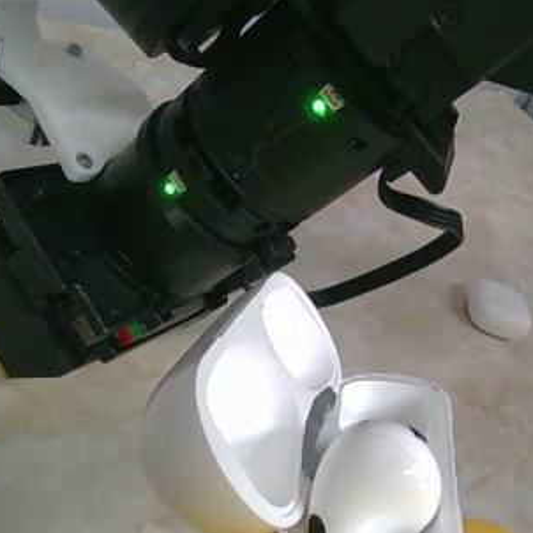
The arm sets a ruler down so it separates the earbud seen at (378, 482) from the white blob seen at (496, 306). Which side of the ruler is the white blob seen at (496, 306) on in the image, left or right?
Right.
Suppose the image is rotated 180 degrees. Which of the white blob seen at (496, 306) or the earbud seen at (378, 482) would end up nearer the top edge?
The earbud.
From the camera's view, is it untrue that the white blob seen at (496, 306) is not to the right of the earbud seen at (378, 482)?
Yes.
